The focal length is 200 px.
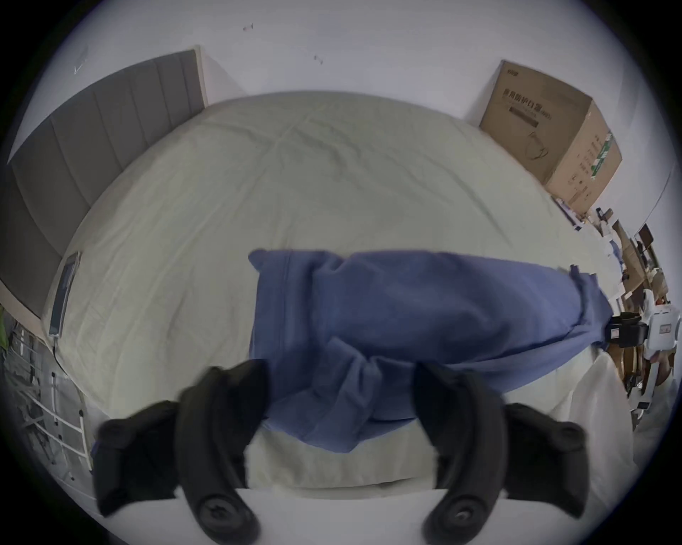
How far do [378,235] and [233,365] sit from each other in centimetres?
18.3

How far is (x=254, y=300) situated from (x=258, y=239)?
68 mm

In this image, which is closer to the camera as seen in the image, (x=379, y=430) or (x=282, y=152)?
(x=379, y=430)

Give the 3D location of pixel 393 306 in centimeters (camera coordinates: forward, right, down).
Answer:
(14.7, 3.9, 2.5)

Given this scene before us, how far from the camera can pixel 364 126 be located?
0.396m

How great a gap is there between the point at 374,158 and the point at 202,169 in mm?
298

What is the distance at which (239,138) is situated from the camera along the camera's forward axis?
33.2cm

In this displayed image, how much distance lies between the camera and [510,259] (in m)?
0.217

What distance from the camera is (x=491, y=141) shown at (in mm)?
630

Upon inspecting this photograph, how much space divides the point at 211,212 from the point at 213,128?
16.26 inches

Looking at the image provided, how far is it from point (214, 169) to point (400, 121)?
51.2 centimetres

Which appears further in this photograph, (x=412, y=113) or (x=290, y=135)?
(x=412, y=113)

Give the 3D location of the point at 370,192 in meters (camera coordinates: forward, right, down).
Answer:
(0.249, 0.038, -0.106)

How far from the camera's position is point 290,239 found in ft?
0.643

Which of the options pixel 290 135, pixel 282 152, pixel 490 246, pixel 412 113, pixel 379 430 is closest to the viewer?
pixel 379 430

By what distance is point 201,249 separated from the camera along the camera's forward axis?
18.1 centimetres

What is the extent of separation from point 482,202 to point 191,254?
16.92 inches

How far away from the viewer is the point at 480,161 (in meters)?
0.402

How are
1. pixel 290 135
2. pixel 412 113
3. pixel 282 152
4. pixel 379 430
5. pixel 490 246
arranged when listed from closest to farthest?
pixel 379 430 → pixel 490 246 → pixel 282 152 → pixel 290 135 → pixel 412 113

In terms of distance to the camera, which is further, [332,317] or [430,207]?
[430,207]

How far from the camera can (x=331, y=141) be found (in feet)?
1.074

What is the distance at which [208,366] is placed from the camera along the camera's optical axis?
12.6 centimetres

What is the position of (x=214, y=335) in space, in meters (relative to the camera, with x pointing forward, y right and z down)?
(0.140, -0.104, 0.051)
